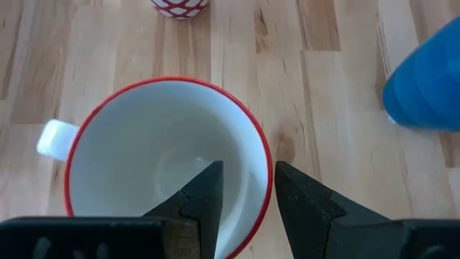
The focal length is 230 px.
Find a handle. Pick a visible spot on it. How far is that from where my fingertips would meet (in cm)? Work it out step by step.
Where the fingertips would meet: pixel (253, 172), depth ≈ 11.0 cm
Handle: pixel (56, 138), depth ≈ 10.3 cm
Forward = object depth - fingertip depth = 10.3 - 11.0 = -0.7 cm
Right of the fingertips ≈ -8.9 cm
Down from the fingertips ≈ -1.6 cm
Total distance = sqrt(forward^2 + right^2 + down^2) = sqrt((-0.7)^2 + (-8.9)^2 + (-1.6)^2) = 9.1 cm
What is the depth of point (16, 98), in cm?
19.9
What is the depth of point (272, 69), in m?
0.226
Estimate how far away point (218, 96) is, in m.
0.105
